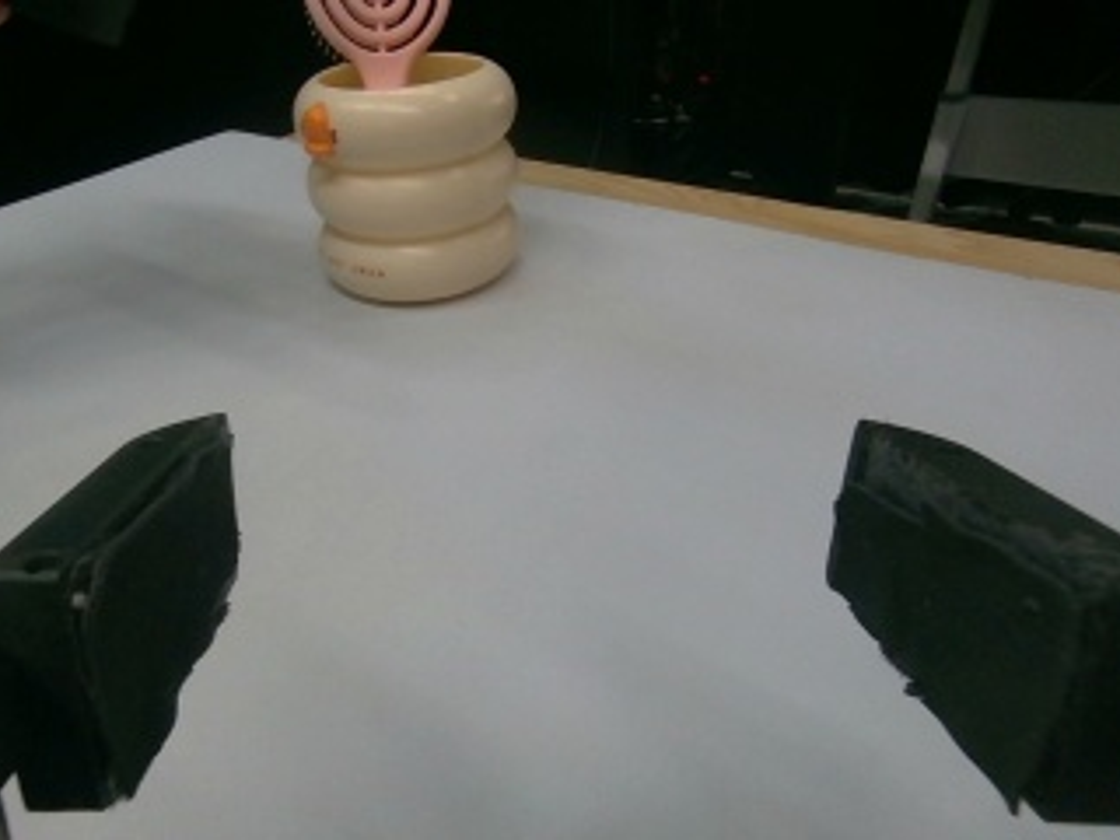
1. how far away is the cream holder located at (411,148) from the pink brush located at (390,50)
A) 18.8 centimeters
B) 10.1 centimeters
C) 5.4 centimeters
C
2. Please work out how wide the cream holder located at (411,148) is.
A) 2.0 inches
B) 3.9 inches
B
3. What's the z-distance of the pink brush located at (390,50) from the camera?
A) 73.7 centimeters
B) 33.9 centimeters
B
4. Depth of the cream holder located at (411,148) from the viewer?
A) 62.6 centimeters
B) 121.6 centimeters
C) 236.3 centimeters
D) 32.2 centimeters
D
